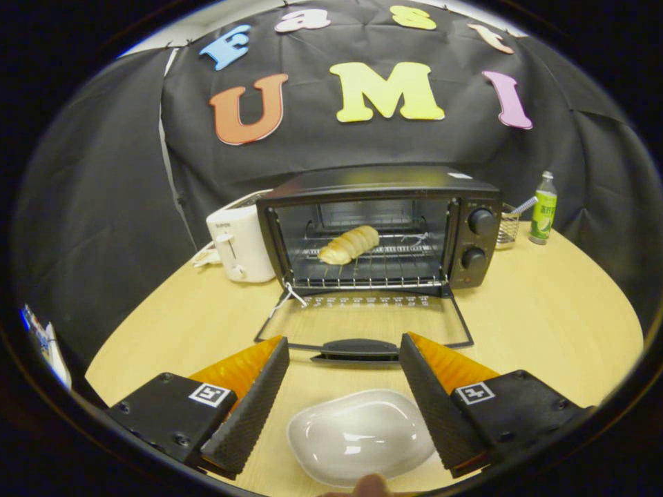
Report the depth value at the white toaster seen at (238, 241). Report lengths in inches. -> 14.5 inches
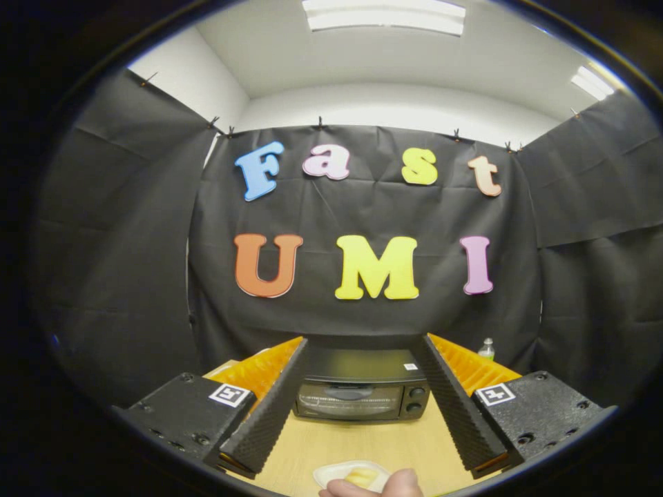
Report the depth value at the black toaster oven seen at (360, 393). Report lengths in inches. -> 15.7 inches
